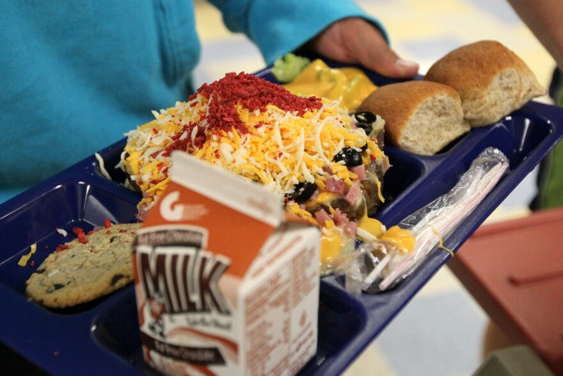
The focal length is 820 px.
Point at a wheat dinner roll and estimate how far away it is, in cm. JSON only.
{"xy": [487, 80], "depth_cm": 56.3}
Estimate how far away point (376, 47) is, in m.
0.632
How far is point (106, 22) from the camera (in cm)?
54.5
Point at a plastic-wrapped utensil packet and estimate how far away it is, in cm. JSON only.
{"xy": [424, 229], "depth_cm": 46.3}
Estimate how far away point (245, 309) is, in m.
0.349
